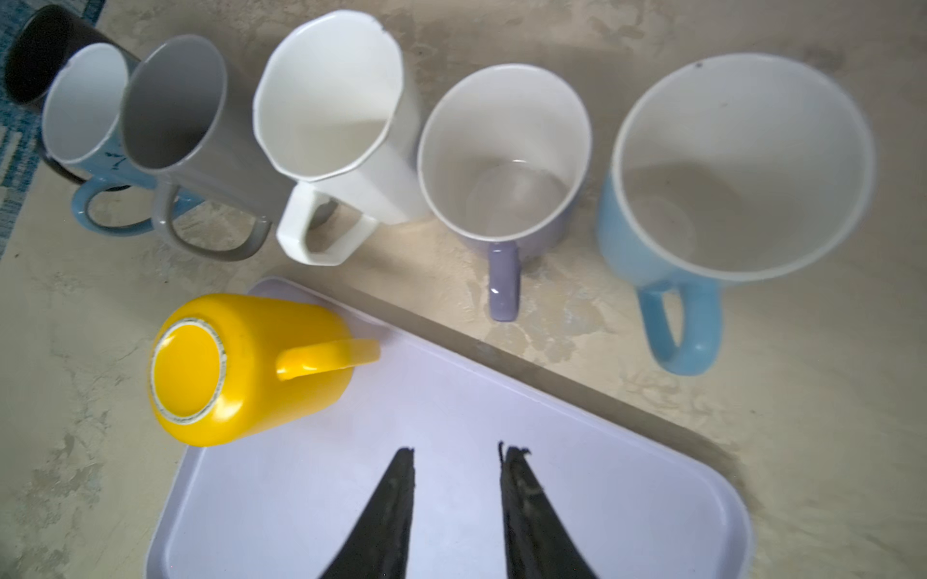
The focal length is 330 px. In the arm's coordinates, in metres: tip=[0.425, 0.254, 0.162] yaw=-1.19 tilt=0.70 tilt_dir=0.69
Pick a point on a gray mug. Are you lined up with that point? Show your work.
Gray mug: at (185, 121)
Going straight down, the gripper lands at: (504, 401)
Gap right in the image ≈ -0.198 m
Gap up in the image ≈ 0.175 m
Image right, in the arm's axes = (cos(yaw), sin(yaw)) = (cos(-1.19), sin(-1.19)) = (0.372, -0.928)
Image up, in the arm's axes = (-sin(yaw), cos(yaw)) = (0.928, 0.372)
Move = gap right · image right + gap up · image up = -0.198 · (0.372, -0.928) + 0.175 · (0.928, 0.372) = (0.089, 0.249) m
Target = tip + move = (0.425, 0.254) + (0.089, 0.249) = (0.514, 0.503) m
Length of the move = √(0.089² + 0.249²) = 0.264 m
Lined up (within 0.02 m)? 0.264 ≥ 0.02, so no
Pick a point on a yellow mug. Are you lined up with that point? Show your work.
Yellow mug: at (252, 360)
Going straight down, the gripper lands at: (504, 401)
Gap right in the image ≈ -0.120 m
Gap up in the image ≈ 0.029 m
Image right, in the arm's axes = (cos(yaw), sin(yaw)) = (cos(-1.19), sin(-1.19)) = (0.372, -0.928)
Image up, in the arm's axes = (-sin(yaw), cos(yaw)) = (0.928, 0.372)
Move = gap right · image right + gap up · image up = -0.120 · (0.372, -0.928) + 0.029 · (0.928, 0.372) = (-0.018, 0.122) m
Target = tip + move = (0.425, 0.254) + (-0.018, 0.122) = (0.407, 0.376) m
Length of the move = √((-0.018)² + 0.122²) = 0.123 m
Lined up (within 0.02 m)? 0.123 ≥ 0.02, so no
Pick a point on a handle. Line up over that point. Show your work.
Handle: at (307, 199)
Going straight down, the gripper lands at: (504, 401)
Gap right in the image ≈ -0.086 m
Gap up in the image ≈ 0.105 m
Image right, in the arm's axes = (cos(yaw), sin(yaw)) = (cos(-1.19), sin(-1.19)) = (0.372, -0.928)
Image up, in the arm's axes = (-sin(yaw), cos(yaw)) = (0.928, 0.372)
Move = gap right · image right + gap up · image up = -0.086 · (0.372, -0.928) + 0.105 · (0.928, 0.372) = (0.065, 0.119) m
Target = tip + move = (0.425, 0.254) + (0.065, 0.119) = (0.490, 0.373) m
Length of the move = √(0.065² + 0.119²) = 0.136 m
Lined up before moving (within 0.02 m)? 0.136 ≥ 0.02, so no
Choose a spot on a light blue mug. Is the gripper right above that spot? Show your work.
Light blue mug: at (751, 129)
Going straight down, the gripper lands at: (504, 401)
Gap right in the image ≈ 0.122 m
Gap up in the image ≈ 0.122 m
Image right, in the arm's axes = (cos(yaw), sin(yaw)) = (cos(-1.19), sin(-1.19)) = (0.372, -0.928)
Image up, in the arm's axes = (-sin(yaw), cos(yaw)) = (0.928, 0.372)
Move = gap right · image right + gap up · image up = 0.122 · (0.372, -0.928) + 0.122 · (0.928, 0.372) = (0.159, -0.068) m
Target = tip + move = (0.425, 0.254) + (0.159, -0.068) = (0.584, 0.186) m
Length of the move = √(0.159² + (-0.068)²) = 0.173 m
Lined up (within 0.02 m)? 0.173 ≥ 0.02, so no
